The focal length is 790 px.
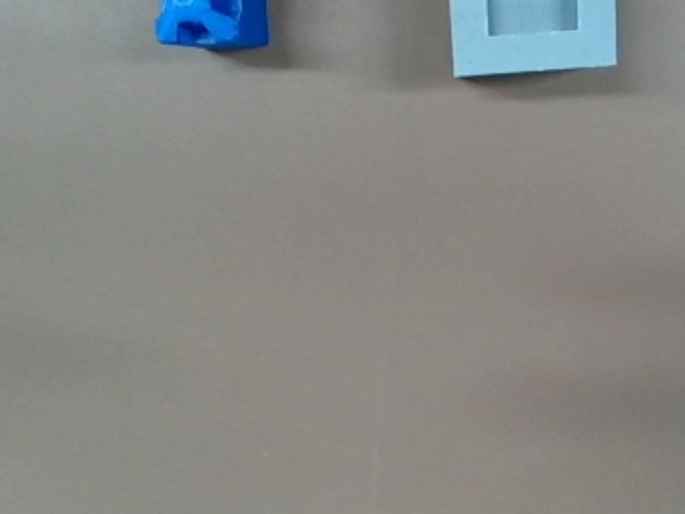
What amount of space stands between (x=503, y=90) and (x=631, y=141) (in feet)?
0.301

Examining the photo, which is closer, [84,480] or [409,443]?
[409,443]

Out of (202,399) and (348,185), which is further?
(202,399)

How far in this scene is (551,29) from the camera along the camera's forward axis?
426 millimetres

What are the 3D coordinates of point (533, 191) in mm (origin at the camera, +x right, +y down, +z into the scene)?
(129, -44, 518)

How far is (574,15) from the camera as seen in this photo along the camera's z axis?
0.424m

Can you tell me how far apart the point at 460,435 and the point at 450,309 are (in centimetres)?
9.6

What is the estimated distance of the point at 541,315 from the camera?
0.536 metres

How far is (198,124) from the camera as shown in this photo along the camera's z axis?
0.538m

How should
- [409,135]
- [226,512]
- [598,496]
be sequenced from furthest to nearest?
1. [226,512]
2. [598,496]
3. [409,135]

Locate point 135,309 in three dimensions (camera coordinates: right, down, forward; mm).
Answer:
(-143, 38, 573)

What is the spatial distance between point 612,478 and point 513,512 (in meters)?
0.079

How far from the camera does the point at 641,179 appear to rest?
19.95 inches

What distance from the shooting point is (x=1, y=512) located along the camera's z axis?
0.623 metres

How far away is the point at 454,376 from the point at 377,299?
79 millimetres

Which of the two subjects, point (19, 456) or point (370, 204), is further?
point (19, 456)

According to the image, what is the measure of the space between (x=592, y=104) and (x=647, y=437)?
244 millimetres

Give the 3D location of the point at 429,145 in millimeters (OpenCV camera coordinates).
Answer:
(59, -74, 521)

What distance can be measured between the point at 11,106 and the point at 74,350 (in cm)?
17.2

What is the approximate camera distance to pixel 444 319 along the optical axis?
1.789 ft

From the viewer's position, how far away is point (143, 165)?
0.549m

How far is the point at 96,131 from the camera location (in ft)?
1.798

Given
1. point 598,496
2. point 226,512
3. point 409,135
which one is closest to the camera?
point 409,135
